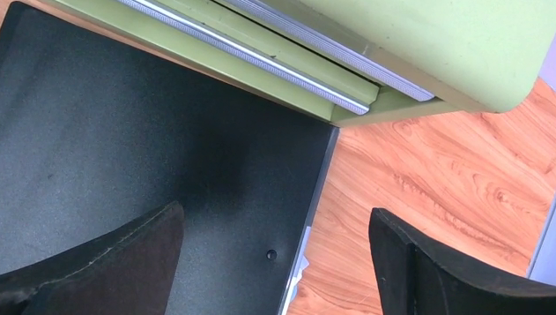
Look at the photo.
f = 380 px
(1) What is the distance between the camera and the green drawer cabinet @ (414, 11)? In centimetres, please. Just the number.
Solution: 14.4
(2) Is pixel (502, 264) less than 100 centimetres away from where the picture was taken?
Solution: Yes
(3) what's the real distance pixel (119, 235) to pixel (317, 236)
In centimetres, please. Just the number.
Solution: 24.0
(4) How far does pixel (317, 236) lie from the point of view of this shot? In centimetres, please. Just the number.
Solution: 33.0
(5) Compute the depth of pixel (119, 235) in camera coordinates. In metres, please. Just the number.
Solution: 0.108
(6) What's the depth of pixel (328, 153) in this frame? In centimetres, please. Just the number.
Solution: 31.3
